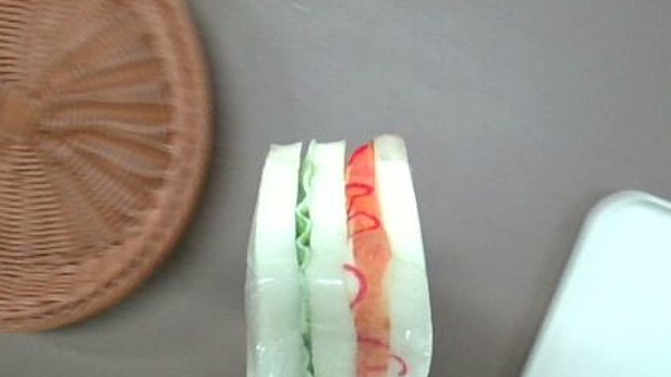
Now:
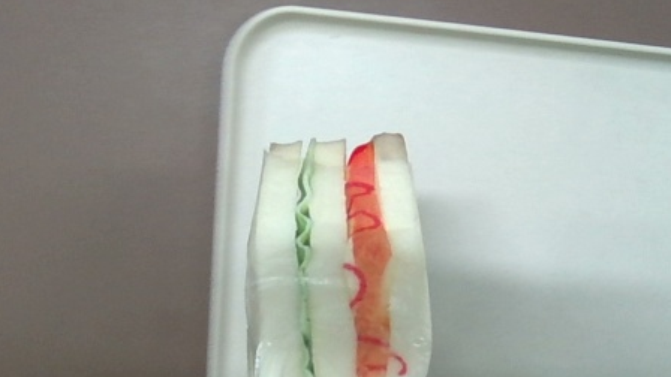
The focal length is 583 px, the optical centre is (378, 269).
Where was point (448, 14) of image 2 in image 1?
out of view
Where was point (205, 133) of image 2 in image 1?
[554, 259]
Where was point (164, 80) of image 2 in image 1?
[537, 215]
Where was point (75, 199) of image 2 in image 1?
[442, 280]
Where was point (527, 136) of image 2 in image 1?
out of view
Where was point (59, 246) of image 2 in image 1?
hidden
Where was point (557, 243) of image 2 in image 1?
out of view
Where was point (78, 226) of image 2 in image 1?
[437, 299]
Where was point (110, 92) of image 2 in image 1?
[495, 212]
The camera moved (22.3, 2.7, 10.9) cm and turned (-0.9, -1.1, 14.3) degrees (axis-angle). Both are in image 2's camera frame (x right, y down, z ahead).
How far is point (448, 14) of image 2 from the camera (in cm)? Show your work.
Match in image 1: out of view, so can't triangulate
Depth ≈ 30.1 cm
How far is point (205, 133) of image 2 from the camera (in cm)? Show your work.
Match in image 1: (554, 259)
Lens distortion: small
With the camera's turn undone = (554, 259) rotated by (0.9, 1.1, -14.3) degrees = (557, 205)
Shift in x = 557 − 205 = 352 px
Pixels from centre = 557 − 378 = 179 px
Depth = (focal length × move right − pixels from centre × move ahead) ÷ shift = (583 × 22.3 − 179 × 10.9) ÷ 352 = (13000.9 − 1951.1) ÷ 352 = 11049.8 ÷ 352 = 31.4 cm
